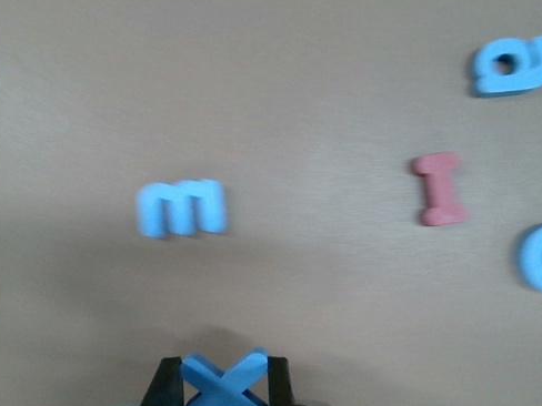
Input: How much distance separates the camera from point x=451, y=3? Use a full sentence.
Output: Point x=451, y=3 is at a depth of 20 cm.
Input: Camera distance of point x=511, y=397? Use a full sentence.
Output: Point x=511, y=397 appears at a camera distance of 19 cm.
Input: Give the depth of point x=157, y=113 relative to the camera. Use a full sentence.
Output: The camera sees point x=157, y=113 at a depth of 20 cm.
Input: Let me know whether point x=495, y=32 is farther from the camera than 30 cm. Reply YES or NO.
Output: NO.
